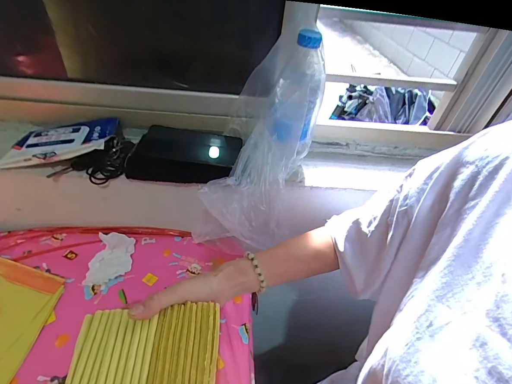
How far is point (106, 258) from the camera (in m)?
0.469
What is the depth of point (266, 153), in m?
0.385
